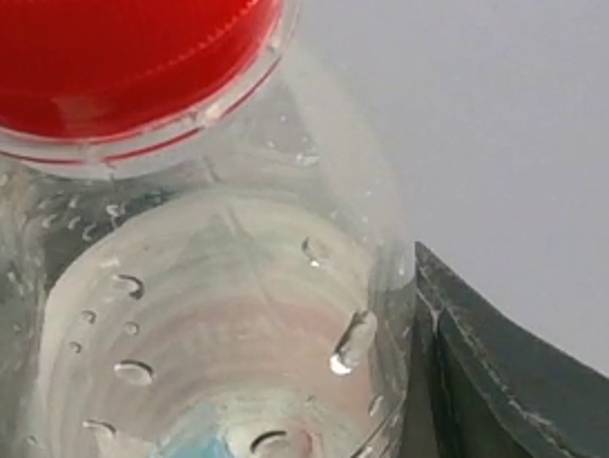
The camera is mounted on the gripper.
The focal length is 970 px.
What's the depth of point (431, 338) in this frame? 0.109 m.
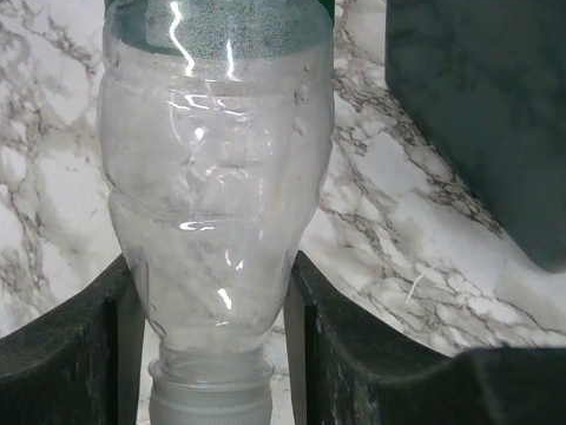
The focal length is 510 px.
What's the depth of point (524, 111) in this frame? 0.283 m.
